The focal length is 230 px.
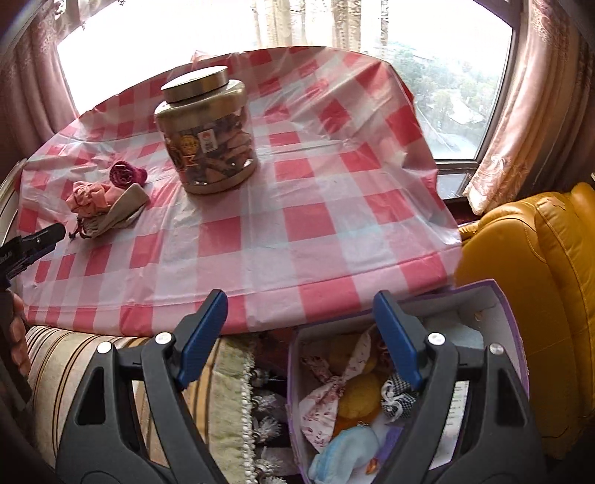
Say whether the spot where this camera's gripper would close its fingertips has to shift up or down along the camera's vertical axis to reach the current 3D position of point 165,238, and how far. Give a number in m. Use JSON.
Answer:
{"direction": "up", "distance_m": 0.027}

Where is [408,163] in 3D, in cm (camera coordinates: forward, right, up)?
(29.5, 15.5, 9.9)

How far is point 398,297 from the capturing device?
0.720 feet

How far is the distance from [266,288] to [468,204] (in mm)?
1308

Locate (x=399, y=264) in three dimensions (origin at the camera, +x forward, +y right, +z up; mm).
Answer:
(238, 110, -36)

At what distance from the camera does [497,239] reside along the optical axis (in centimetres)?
43.1

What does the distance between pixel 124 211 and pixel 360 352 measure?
0.404 metres

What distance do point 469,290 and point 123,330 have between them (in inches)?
17.76

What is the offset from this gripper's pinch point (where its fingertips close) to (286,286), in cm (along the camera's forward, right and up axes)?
(10.0, -1.6, -1.9)

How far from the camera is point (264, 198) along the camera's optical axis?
0.311 metres

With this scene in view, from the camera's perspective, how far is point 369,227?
10.69 inches

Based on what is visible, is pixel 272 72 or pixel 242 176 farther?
pixel 272 72

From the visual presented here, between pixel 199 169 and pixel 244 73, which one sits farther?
pixel 244 73

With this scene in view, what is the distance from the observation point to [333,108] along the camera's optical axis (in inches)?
15.25

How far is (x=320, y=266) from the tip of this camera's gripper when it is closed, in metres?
0.114

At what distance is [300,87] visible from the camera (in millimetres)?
463

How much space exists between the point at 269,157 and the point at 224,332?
0.941 ft

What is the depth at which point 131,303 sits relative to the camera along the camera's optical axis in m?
0.212

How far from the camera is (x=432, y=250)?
9.59 inches

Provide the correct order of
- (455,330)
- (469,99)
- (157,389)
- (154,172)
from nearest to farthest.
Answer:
(157,389) → (455,330) → (154,172) → (469,99)

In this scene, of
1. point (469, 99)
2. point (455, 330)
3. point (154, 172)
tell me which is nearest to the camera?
point (455, 330)

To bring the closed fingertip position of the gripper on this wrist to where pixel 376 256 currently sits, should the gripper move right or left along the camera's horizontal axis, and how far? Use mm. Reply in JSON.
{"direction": "right", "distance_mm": 83}

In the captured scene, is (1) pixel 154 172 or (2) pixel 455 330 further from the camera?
(1) pixel 154 172

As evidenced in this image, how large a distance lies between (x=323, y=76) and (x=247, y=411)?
581 millimetres

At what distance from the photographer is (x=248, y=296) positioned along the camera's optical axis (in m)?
0.222

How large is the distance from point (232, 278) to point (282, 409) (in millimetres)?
156

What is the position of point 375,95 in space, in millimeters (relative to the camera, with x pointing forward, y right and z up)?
(313, 123, 224)
